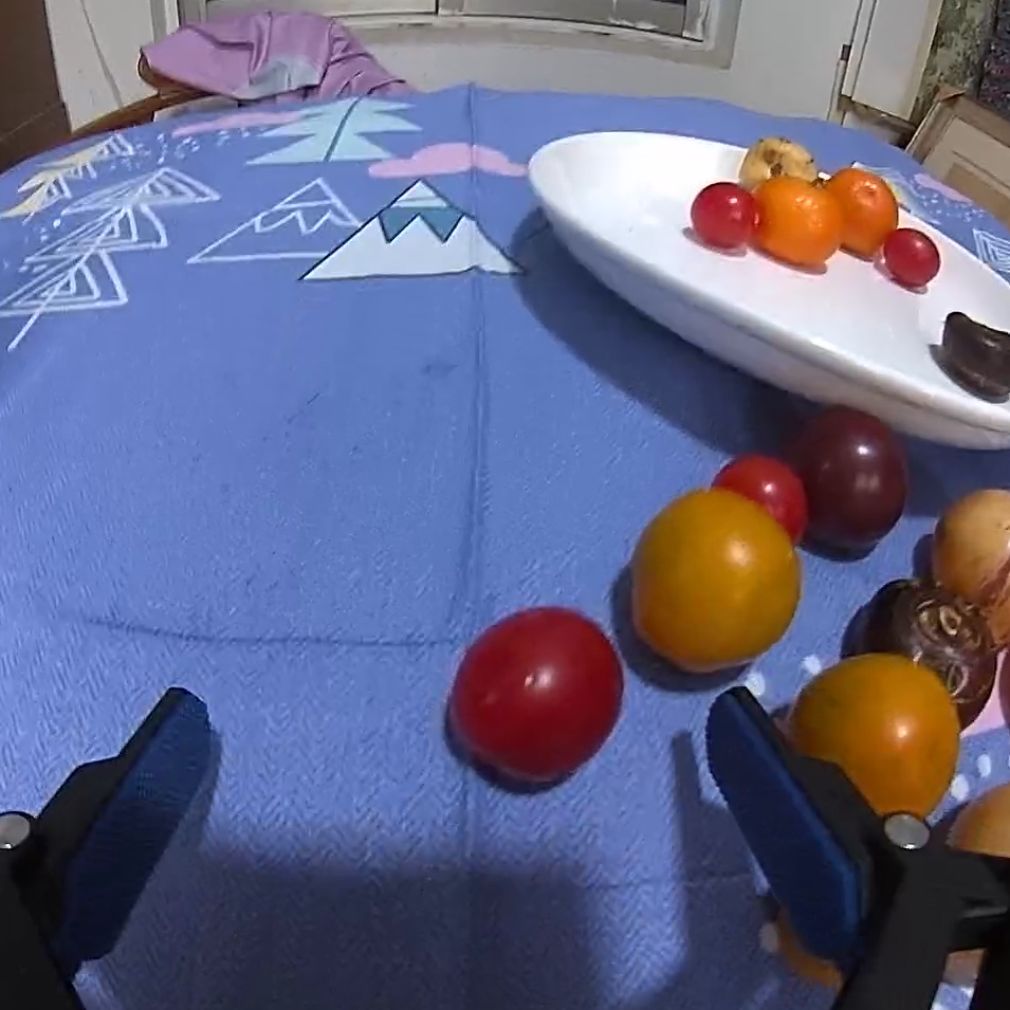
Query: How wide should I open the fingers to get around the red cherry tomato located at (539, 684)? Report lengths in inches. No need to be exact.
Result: 1 in
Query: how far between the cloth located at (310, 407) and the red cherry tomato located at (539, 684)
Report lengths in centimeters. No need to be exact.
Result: 12 cm
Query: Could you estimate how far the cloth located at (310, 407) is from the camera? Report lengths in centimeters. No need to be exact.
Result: 19 cm
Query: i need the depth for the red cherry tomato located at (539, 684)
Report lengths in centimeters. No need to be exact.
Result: 11 cm
